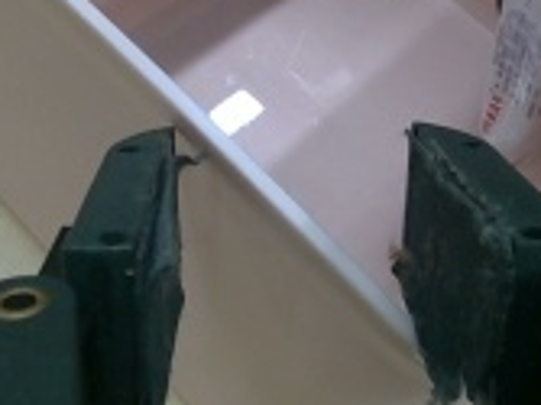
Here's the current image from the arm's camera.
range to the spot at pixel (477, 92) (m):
0.28
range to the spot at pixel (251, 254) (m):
0.10
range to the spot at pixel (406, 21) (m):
0.29
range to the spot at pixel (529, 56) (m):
0.21
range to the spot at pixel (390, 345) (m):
0.09
